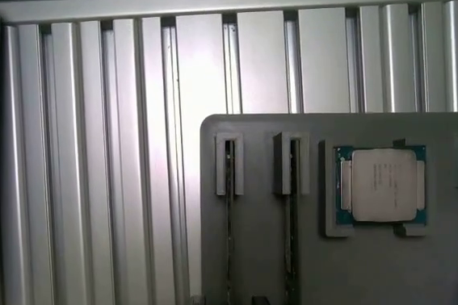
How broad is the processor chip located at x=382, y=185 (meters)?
About 0.051 m.
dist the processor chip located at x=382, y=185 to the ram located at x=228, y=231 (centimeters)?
About 9.4 cm.
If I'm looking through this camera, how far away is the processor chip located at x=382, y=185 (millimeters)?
About 183 mm.
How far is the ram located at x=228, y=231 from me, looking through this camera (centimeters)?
About 19.6 cm.
